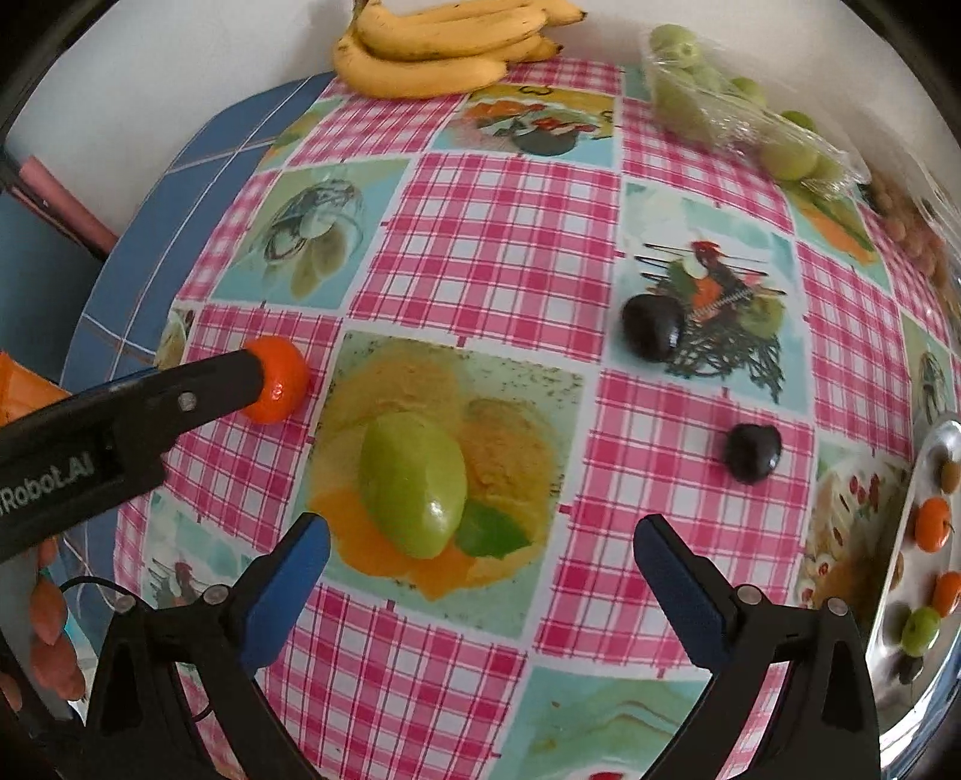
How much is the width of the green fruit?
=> 3.8 cm
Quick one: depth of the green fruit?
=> 11.9 cm
